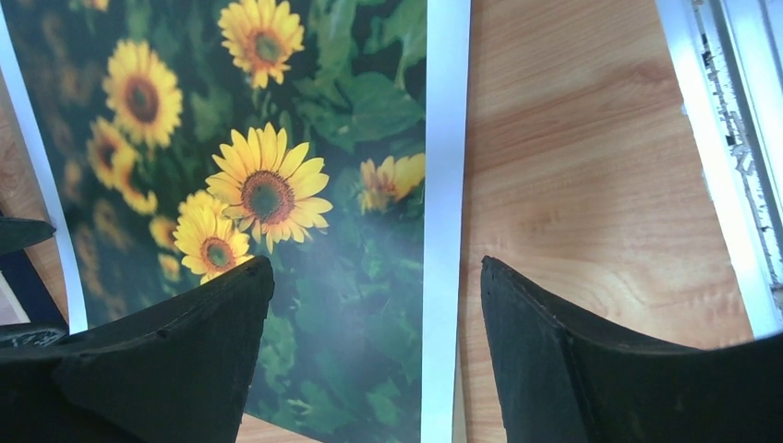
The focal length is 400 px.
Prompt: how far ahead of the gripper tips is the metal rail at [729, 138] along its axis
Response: 0.019 meters from the fingertips.

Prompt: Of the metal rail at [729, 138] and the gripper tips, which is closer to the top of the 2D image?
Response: The metal rail at [729, 138] is closer to the top edge than the gripper tips.

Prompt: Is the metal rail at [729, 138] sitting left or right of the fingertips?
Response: My answer: right.

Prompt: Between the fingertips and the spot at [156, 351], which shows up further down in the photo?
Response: The spot at [156, 351] is further down in the photo.

